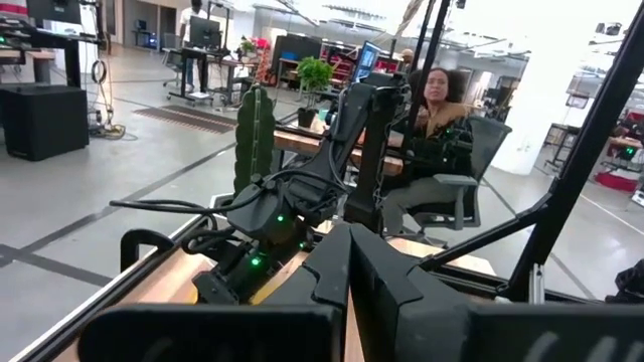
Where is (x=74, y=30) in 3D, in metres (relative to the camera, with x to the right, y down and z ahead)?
(-2.651, -1.630, 3.428)

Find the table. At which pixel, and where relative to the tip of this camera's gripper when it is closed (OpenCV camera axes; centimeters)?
[294, 143], offset (-16.9, -23.5, 163.4)

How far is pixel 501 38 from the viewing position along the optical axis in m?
4.717

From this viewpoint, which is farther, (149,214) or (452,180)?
(149,214)

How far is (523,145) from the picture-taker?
491.6cm

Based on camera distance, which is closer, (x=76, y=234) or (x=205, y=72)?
(x=76, y=234)

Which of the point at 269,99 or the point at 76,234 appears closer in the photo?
the point at 269,99

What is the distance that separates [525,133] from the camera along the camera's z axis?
15.991ft

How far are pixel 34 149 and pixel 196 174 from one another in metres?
1.308

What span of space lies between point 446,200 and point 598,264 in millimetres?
2366

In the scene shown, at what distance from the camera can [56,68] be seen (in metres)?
3.461

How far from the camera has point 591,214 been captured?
14.262 ft

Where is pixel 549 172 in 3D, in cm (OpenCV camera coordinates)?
(383.5, -19.2, 548.2)

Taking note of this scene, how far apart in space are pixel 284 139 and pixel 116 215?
1414 millimetres

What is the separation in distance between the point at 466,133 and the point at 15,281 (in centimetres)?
236.3

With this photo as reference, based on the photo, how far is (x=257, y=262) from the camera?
41.1 cm

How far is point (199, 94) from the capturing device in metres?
5.653

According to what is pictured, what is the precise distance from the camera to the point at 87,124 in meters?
3.219
